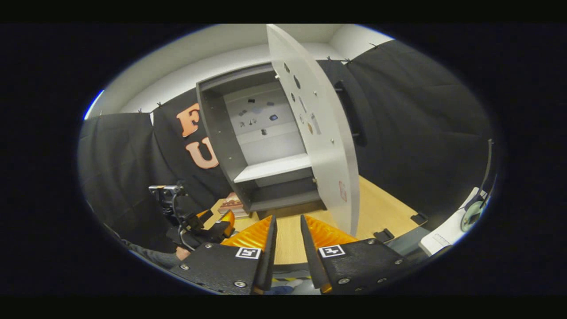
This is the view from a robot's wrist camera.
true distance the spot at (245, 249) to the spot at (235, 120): 92.8 centimetres
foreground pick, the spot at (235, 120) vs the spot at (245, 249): the spot at (245, 249)
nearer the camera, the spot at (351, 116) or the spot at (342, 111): the spot at (342, 111)
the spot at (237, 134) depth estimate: 86.8 centimetres
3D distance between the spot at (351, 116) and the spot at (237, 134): 86.5 centimetres
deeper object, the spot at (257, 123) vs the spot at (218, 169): the spot at (218, 169)
